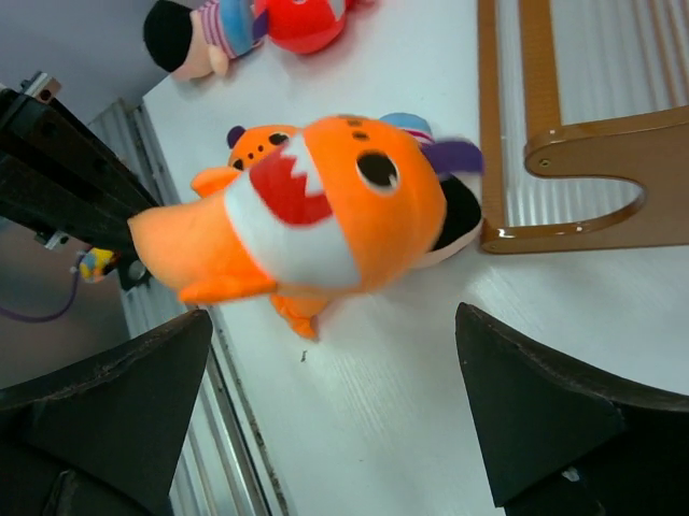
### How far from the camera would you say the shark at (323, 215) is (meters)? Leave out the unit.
0.199

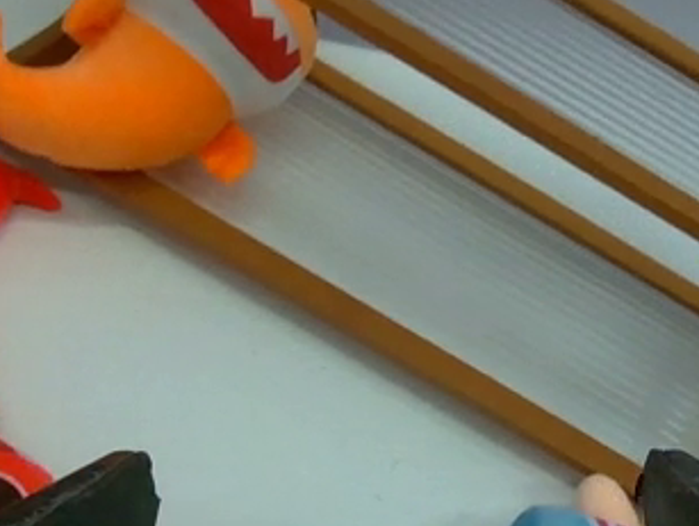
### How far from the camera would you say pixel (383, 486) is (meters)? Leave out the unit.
0.438

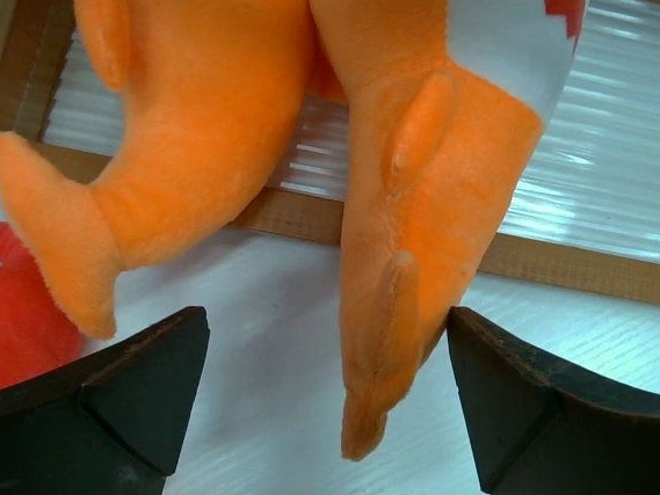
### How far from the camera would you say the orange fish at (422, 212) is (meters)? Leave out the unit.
0.134

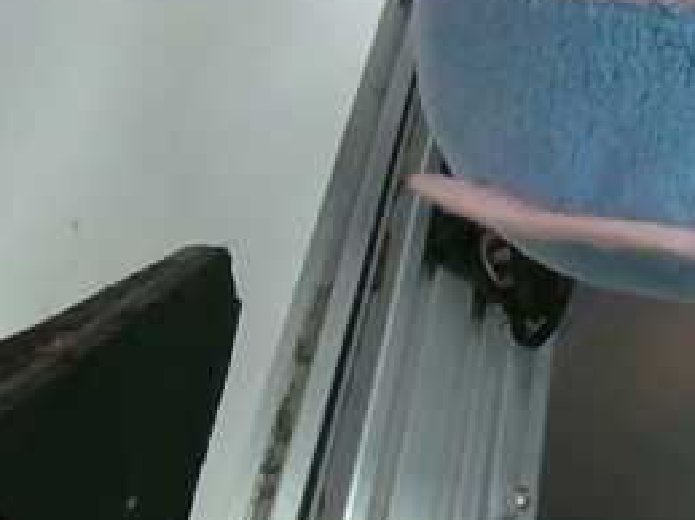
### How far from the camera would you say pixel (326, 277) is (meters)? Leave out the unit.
0.399

